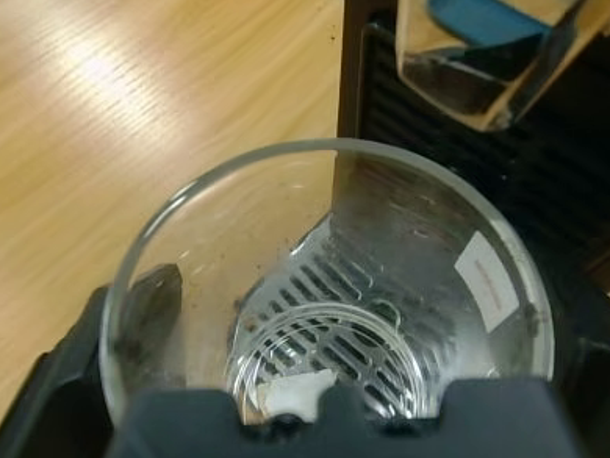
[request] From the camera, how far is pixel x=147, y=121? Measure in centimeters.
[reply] About 23.8 centimeters
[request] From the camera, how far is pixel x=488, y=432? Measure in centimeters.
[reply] About 4.8 centimeters
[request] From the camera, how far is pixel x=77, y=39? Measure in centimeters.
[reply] About 26.6 centimeters
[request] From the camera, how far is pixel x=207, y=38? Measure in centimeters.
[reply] About 26.8 centimeters
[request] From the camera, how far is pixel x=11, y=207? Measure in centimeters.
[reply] About 21.3 centimeters
